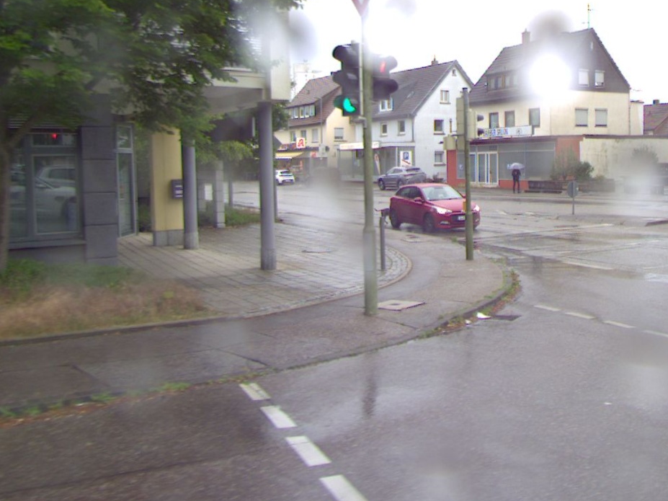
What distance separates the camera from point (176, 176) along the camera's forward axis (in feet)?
56.8

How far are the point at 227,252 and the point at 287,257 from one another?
155cm

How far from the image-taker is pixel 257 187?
13065mm

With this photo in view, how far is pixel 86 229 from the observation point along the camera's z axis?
465 inches

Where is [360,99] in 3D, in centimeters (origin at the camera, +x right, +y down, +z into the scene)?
(32, -172, 835)

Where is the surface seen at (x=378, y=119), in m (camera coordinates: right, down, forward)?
(4.26, -11.88, 66.34)

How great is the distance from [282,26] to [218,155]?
14166mm

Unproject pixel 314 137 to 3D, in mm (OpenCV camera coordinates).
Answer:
(-1962, -11826, 77486)

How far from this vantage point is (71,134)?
11.7m

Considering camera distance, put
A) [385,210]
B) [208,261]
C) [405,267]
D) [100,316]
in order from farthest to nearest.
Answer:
[385,210]
[208,261]
[405,267]
[100,316]

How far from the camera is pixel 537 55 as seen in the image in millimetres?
49270

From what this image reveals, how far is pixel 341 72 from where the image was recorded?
331 inches

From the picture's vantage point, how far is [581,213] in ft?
78.1

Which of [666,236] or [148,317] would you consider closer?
[148,317]

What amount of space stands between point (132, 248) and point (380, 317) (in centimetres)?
895

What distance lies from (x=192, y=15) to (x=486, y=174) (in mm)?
43484

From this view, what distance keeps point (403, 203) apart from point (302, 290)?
1391cm

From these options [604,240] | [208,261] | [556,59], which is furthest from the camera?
[556,59]

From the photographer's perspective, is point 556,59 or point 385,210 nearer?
point 385,210

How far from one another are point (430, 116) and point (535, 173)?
19.3 m

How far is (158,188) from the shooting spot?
57.1ft

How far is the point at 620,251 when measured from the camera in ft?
48.8

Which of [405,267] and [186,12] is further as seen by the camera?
[405,267]
